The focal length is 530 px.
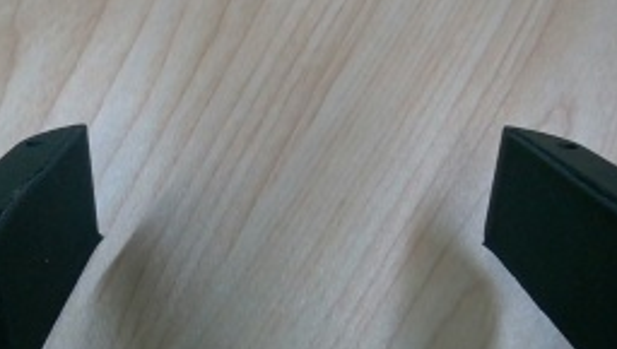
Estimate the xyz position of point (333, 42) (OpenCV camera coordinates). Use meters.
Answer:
(0.006, -0.034, 0.133)

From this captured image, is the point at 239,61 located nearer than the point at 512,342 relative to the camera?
No

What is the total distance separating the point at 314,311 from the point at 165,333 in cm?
3.0

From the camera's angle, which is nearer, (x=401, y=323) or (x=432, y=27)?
(x=401, y=323)

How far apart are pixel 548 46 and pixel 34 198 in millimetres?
124

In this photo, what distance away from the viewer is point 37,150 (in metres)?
0.079

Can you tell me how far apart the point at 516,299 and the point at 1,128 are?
0.119m

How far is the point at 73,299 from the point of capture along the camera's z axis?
0.337ft

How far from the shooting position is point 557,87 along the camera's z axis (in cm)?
13.2

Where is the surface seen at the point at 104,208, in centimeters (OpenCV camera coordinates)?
(-4.5, 0.7, 11.1)

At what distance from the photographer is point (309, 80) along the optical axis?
0.127 meters

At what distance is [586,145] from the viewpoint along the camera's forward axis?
126 millimetres

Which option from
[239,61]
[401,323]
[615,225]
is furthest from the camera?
[239,61]

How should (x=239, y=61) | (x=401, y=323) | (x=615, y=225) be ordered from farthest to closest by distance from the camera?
(x=239, y=61) > (x=401, y=323) > (x=615, y=225)

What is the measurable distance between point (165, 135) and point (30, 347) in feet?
0.196

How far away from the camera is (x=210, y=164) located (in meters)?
0.117

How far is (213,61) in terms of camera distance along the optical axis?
5.03 inches

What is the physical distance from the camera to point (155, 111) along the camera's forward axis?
0.397 ft

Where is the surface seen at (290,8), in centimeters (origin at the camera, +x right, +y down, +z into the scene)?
(-0.5, -4.4, 13.6)

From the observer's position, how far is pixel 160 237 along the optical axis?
0.109 m

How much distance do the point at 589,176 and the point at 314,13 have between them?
81 millimetres

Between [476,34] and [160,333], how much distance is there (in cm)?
10.4

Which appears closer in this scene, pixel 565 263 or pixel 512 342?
pixel 565 263
